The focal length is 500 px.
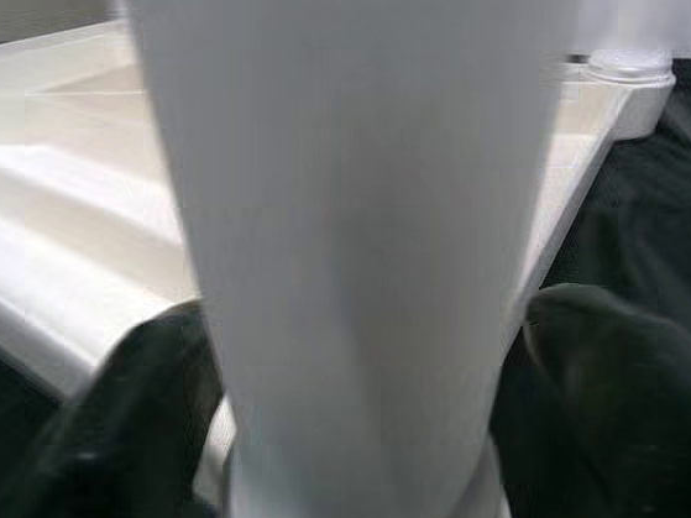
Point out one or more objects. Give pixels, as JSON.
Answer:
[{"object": "white table leg", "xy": [341, 256]}]

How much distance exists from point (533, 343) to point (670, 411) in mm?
28

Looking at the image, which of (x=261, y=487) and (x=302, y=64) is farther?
(x=261, y=487)

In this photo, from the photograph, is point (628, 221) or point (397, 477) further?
point (628, 221)

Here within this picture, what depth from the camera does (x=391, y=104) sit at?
0.043 metres

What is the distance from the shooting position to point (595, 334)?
0.251 feet

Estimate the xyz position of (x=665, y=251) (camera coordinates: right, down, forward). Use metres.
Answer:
(0.148, -0.003, 0.232)

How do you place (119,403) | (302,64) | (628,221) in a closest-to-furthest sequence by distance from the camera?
1. (302,64)
2. (119,403)
3. (628,221)

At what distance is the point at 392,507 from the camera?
0.220ft

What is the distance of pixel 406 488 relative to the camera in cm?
6.7

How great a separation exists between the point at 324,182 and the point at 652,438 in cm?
5.7

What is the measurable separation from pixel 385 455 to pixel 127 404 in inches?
1.31

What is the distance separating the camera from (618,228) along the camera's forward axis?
25.0 centimetres

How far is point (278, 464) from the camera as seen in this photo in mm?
66

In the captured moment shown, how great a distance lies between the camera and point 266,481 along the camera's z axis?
2.75 inches

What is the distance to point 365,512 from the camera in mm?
66

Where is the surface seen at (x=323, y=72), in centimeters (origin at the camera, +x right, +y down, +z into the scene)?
(-0.2, -1.5, 4.1)

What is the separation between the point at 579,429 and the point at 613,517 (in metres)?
0.015
